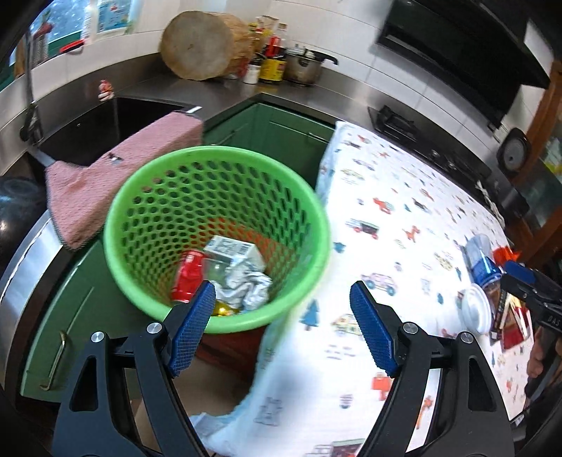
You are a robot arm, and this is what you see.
Check which of the basket near 218,321 and the point at 294,196 is farther from the camera. Return JSON.
=> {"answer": "point at 294,196"}
Distance of the point at 151,244 from camera < 73 cm? Return JSON.
=> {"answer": true}
what is distance of the point at 436,373 to the camera
(in centimeters) No need to be exact. Return JSON.
=> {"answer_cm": 17}
